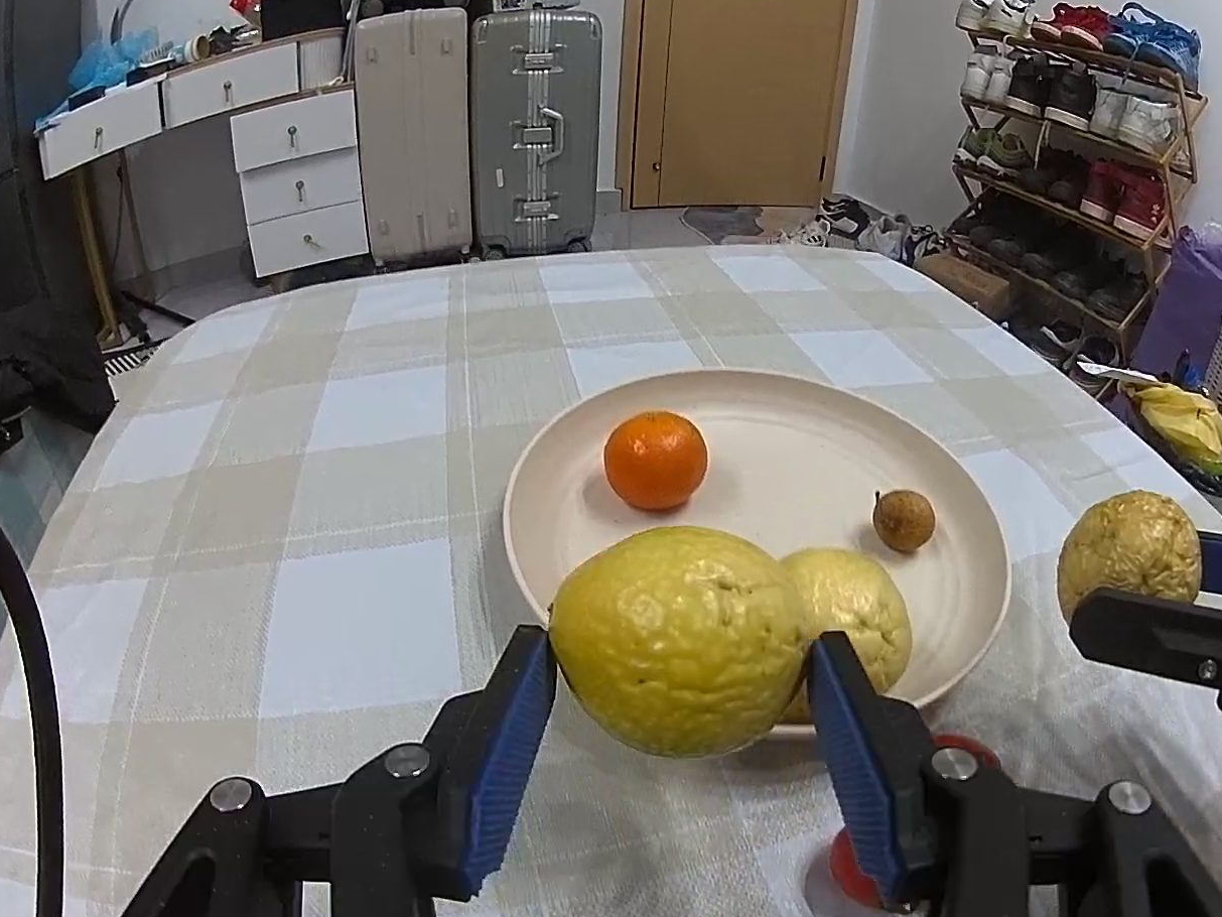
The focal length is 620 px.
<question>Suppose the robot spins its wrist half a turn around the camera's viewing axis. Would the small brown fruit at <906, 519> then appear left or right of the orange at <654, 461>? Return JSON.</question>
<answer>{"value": "left"}</answer>
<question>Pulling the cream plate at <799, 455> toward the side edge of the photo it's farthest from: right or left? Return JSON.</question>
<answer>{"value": "left"}</answer>
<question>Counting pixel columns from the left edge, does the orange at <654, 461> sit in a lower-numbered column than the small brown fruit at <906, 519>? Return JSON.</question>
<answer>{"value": "yes"}</answer>
